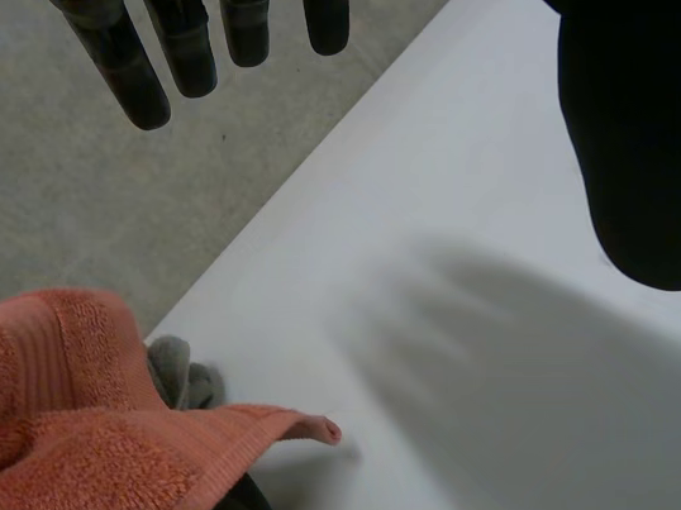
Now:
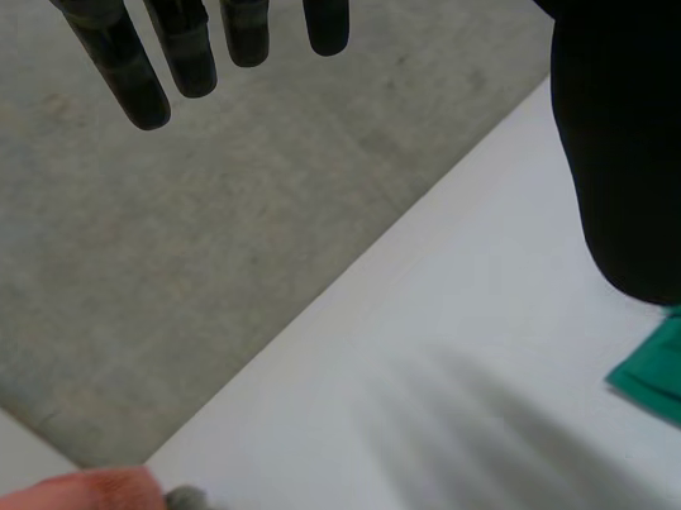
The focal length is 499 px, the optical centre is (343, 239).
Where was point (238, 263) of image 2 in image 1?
[206, 140]
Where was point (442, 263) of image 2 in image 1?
[423, 104]
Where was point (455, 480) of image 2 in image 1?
[449, 274]
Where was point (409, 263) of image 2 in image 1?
[388, 115]
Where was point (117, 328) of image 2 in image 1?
[83, 216]
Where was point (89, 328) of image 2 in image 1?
[53, 217]
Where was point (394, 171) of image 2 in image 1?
[366, 30]
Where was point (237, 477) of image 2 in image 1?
[223, 337]
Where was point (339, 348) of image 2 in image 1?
[319, 205]
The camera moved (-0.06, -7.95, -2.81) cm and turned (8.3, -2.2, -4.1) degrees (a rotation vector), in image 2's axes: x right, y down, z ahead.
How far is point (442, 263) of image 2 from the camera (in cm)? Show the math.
In image 1: (423, 104)
Lens distortion: small
Without the rotation = (423, 104) rotated by (-8.3, 2.2, 4.1) degrees = (447, 185)
Shift in y = 185 - 263 = -78 px
Pixels from centre = 185 - 239 = -54 px
Depth = (focal length · move down - pixels from centre · move ahead) / shift = (499 · (-7.95) - (-54) · (-2.81)) / (-78) = (-3967.05 - 151.74) / (-78) = -4118.79 / (-78) = 52.8 cm
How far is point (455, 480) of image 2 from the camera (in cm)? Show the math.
In image 1: (449, 274)
Lens distortion: small
Without the rotation = (449, 274) rotated by (-8.3, 2.2, 4.1) degrees = (466, 357)
Shift in y = 357 - 480 = -123 px
Pixels from centre = 357 - 239 = 118 px
Depth = (focal length · move down - pixels from centre · move ahead) / shift = (499 · (-7.95) - 118 · (-2.81)) / (-123) = (-3967.05 - (-331.58)) / (-123) = -3635.47 / (-123) = 29.6 cm
